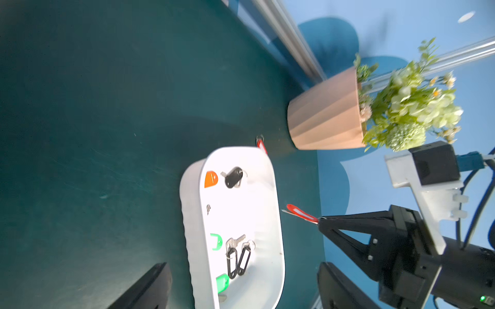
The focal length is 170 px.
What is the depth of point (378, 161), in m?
0.611
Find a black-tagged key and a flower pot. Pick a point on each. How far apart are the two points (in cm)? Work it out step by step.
Black-tagged key: pixel (234, 176), depth: about 30.1 cm
Flower pot: pixel (323, 122), depth: about 42.6 cm
Difference across the image: about 24.2 cm
Depth difference = 42.6 - 30.1 = 12.5 cm
Straight-line distance = sqrt(difference across the image^2 + depth difference^2) = sqrt(24.2^2 + 12.5^2) = 27.2 cm
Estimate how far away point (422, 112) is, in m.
0.339
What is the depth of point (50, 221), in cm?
14.1
